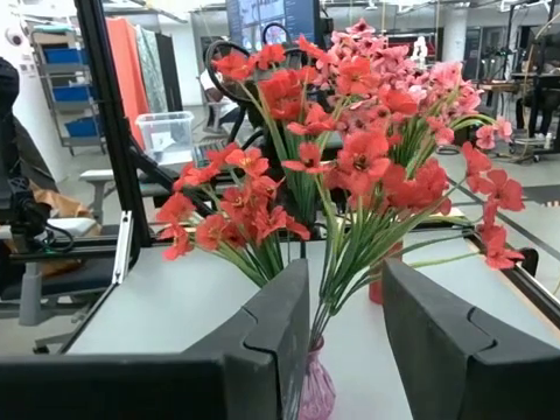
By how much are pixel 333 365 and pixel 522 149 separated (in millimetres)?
5361

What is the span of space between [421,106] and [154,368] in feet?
1.53

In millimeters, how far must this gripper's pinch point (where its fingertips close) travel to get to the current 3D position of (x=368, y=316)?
525

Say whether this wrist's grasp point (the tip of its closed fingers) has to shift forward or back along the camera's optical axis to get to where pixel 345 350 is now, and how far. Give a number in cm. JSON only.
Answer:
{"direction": "forward", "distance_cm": 41.9}

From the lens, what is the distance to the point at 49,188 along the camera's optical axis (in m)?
1.58

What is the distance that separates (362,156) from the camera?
0.951 feet

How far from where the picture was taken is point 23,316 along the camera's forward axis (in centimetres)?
133.0

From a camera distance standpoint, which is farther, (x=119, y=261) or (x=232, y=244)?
(x=119, y=261)

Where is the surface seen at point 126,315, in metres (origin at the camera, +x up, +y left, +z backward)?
(-0.177, 0.255, -0.648)

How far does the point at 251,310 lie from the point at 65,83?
6.04 meters

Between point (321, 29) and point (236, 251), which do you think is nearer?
point (236, 251)

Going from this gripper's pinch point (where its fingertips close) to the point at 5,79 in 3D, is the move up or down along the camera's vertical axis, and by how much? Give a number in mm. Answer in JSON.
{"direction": "up", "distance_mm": 262}

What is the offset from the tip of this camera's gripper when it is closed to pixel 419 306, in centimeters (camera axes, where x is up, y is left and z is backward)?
(0.0, -0.8, 3.5)

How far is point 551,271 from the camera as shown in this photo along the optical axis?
2.22m

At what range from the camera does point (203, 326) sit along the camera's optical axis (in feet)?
1.99

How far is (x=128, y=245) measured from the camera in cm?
79.0

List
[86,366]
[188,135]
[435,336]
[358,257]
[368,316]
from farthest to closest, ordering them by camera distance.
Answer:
[188,135] > [368,316] > [358,257] > [435,336] > [86,366]

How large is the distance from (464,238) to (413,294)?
0.84m

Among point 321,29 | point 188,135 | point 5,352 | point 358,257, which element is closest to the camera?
point 358,257

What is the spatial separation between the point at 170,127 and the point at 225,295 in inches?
31.41

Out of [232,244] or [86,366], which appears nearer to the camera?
[86,366]

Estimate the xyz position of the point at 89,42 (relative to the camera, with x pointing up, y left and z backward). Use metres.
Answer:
(0.301, 0.341, -0.701)

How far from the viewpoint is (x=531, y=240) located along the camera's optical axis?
2616 mm

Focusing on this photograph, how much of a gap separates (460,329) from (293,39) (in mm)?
1175

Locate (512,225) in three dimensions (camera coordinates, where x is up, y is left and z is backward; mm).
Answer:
(-127, -1885, -2888)

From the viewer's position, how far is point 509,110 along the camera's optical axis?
16.613ft

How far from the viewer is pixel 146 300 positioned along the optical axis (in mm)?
689
